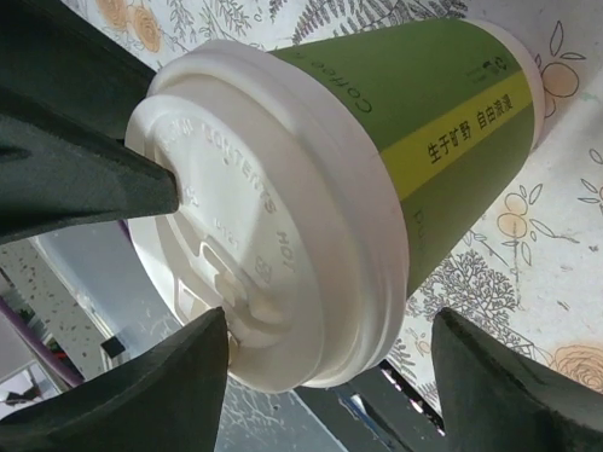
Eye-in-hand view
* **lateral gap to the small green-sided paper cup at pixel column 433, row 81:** Right by 2.6 cm.
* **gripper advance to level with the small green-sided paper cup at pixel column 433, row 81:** 3.5 cm.
